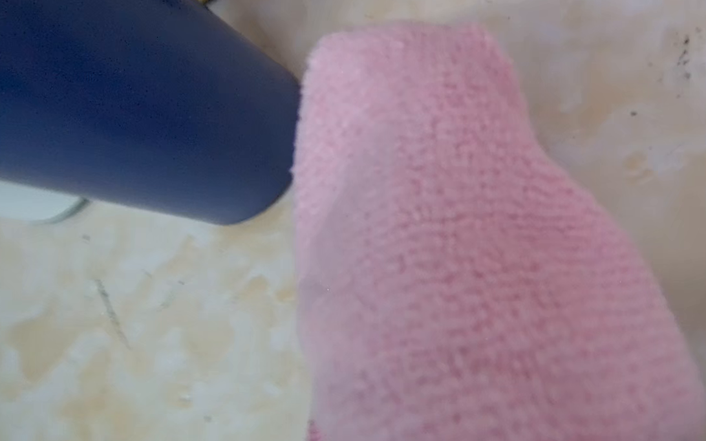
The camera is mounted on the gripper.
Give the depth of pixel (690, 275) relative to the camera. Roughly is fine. 11 centimetres
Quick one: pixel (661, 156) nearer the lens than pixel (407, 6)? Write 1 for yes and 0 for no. 1
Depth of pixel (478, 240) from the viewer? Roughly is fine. 7 centimetres
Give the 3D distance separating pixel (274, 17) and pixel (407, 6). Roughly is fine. 6 centimetres
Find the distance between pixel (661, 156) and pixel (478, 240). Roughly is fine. 9 centimetres
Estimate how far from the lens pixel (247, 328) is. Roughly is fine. 18 centimetres
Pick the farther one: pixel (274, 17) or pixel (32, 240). Pixel (32, 240)
